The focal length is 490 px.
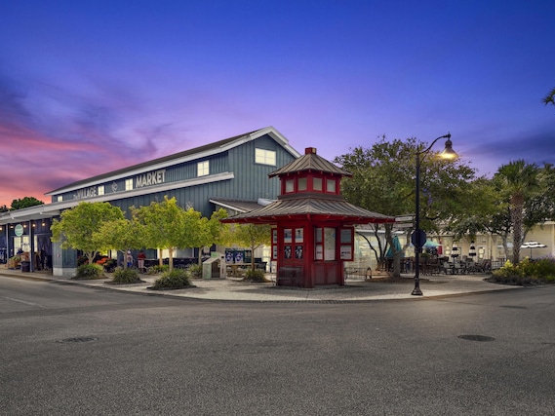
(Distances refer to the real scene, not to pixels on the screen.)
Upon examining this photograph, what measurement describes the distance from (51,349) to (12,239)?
54398 millimetres

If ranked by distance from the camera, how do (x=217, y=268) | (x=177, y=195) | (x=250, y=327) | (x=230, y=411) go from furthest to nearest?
1. (x=177, y=195)
2. (x=217, y=268)
3. (x=250, y=327)
4. (x=230, y=411)

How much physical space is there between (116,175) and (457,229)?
3337 cm

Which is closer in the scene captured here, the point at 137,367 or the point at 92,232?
the point at 137,367

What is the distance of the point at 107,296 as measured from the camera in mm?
21388

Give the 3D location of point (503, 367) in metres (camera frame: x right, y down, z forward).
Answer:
(3.76, 2.66, 8.21)

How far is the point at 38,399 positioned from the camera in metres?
6.39

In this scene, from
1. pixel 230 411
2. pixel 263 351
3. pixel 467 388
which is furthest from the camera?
pixel 263 351

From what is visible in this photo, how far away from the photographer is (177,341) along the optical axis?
10395 mm

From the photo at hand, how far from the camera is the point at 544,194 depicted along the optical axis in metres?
39.0

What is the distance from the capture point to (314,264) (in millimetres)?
23517

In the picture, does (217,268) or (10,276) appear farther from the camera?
(10,276)

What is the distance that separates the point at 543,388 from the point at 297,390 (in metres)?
3.51

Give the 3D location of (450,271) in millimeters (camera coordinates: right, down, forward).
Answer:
(12920, 4746, 36992)

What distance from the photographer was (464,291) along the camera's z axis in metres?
22.3

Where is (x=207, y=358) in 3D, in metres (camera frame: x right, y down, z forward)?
(-1.25, 2.68, 8.77)

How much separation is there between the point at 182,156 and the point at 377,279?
22.4m

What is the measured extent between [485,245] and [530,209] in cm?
1176

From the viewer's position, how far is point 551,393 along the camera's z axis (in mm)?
6811

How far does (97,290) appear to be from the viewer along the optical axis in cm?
2456

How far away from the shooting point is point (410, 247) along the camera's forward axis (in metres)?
45.2

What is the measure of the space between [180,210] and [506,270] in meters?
19.0

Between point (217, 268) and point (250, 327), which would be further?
point (217, 268)
